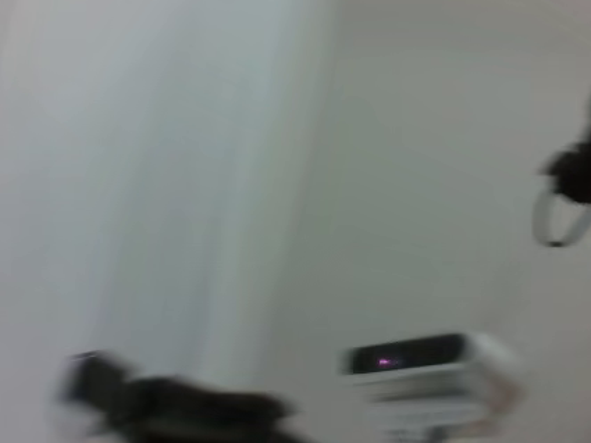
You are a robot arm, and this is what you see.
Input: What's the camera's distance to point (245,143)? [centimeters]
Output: about 115.6 centimeters
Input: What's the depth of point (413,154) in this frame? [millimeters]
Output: about 1585 millimeters
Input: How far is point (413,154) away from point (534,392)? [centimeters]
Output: about 47.3 centimeters
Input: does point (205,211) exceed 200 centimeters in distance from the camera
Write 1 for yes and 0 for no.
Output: 0
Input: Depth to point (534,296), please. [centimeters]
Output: about 154.3 centimeters
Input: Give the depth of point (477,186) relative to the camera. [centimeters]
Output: about 157.2 centimeters
